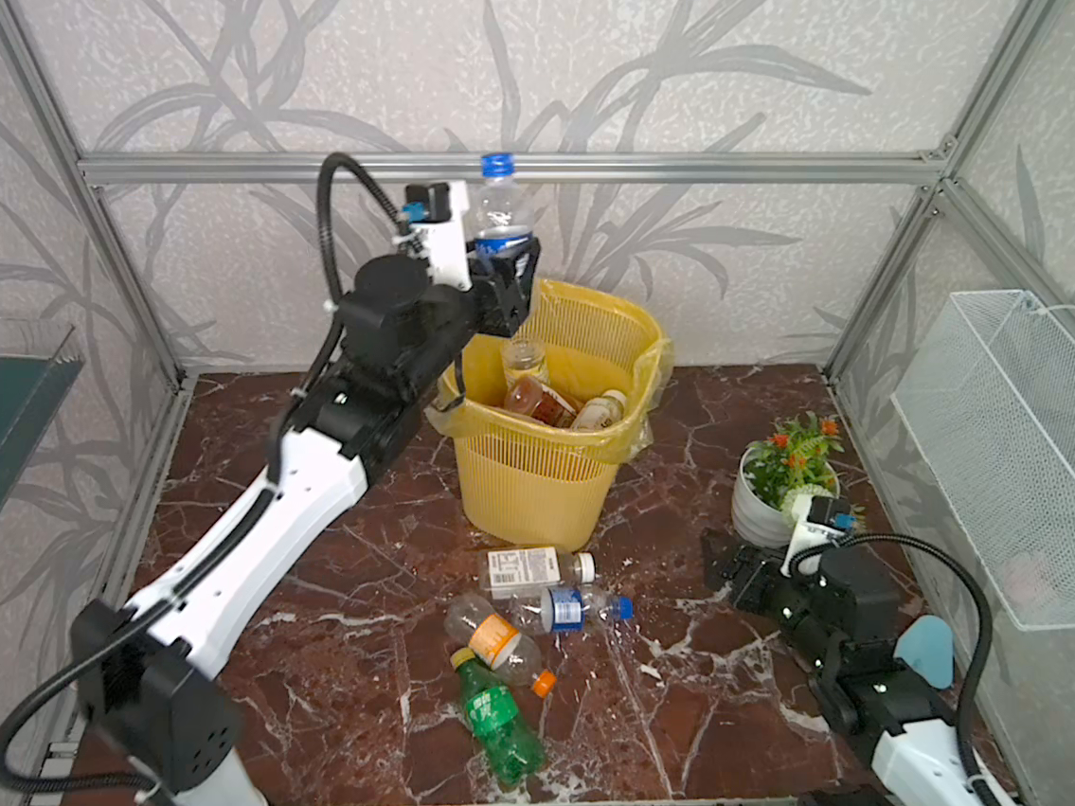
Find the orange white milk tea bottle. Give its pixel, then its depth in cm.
(600, 413), 93.1 cm
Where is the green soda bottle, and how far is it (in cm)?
(517, 758), 77.3 cm
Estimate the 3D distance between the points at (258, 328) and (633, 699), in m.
0.837
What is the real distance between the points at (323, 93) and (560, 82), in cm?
30.6
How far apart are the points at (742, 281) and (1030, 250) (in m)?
0.379
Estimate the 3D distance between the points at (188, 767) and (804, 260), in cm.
108.5
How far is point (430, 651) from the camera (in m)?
0.913
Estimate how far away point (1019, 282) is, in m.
0.835
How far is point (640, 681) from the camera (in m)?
0.886
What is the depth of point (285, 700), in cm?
87.0
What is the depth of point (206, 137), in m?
0.947
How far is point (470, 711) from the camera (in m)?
0.815
